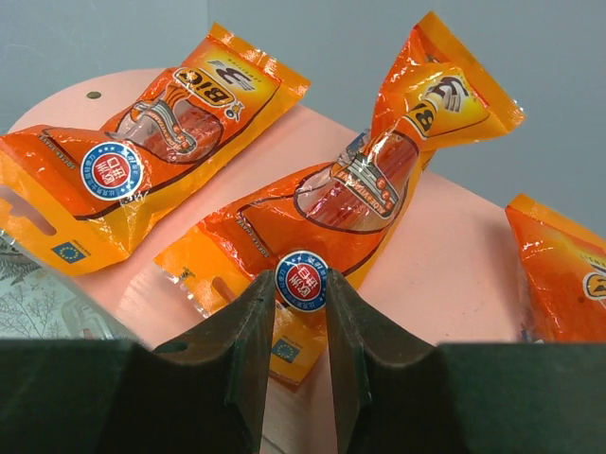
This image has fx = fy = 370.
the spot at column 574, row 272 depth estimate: 15 centimeters
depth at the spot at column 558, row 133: 31 centimeters
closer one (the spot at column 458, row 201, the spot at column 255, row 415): the spot at column 255, row 415
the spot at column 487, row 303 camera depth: 17 centimeters
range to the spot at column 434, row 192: 22 centimeters
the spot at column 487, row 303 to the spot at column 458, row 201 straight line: 7 centimeters
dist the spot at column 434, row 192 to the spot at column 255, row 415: 17 centimeters
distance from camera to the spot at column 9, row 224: 13 centimeters
